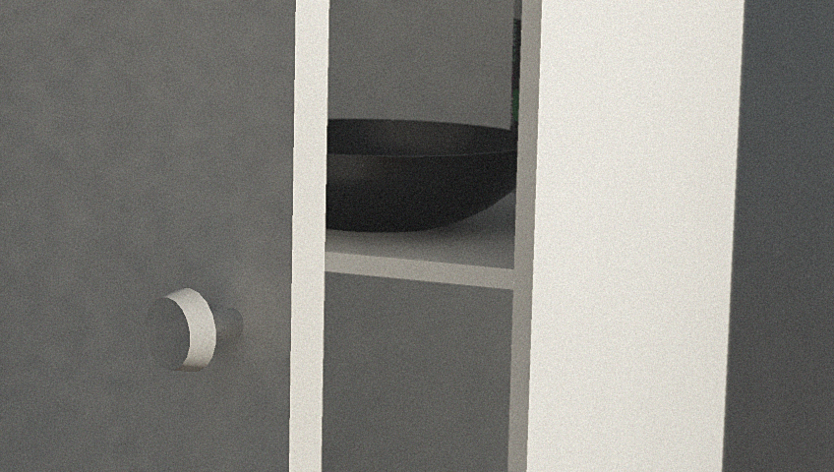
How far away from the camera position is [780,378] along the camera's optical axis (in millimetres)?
2088

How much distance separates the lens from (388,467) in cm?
117.8

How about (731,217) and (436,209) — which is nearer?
(436,209)

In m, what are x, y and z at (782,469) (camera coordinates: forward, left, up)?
(2.089, -0.357, -0.228)

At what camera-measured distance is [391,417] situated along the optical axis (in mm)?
1173

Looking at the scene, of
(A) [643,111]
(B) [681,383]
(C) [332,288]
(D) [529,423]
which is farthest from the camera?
(C) [332,288]

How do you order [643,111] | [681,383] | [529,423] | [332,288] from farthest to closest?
[332,288]
[681,383]
[643,111]
[529,423]

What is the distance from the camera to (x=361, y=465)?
1185 millimetres

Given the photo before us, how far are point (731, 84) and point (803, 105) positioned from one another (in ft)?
3.266

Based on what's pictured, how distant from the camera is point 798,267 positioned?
2.046 meters

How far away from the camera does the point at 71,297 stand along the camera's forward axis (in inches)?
30.75

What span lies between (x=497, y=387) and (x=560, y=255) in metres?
0.325

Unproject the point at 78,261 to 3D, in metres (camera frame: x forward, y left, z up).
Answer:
(0.776, 0.123, -0.009)

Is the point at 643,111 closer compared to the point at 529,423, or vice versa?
the point at 529,423

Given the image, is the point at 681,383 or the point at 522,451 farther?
the point at 681,383

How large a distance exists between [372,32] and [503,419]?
0.718 feet

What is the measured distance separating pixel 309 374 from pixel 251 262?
0.137 ft

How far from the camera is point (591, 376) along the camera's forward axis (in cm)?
88.2

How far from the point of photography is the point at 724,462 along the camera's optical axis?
2.219 m

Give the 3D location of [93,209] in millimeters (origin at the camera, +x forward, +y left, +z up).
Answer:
(766, 116, 9)

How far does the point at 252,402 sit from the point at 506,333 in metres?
0.441

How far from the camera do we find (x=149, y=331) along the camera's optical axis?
0.702 metres
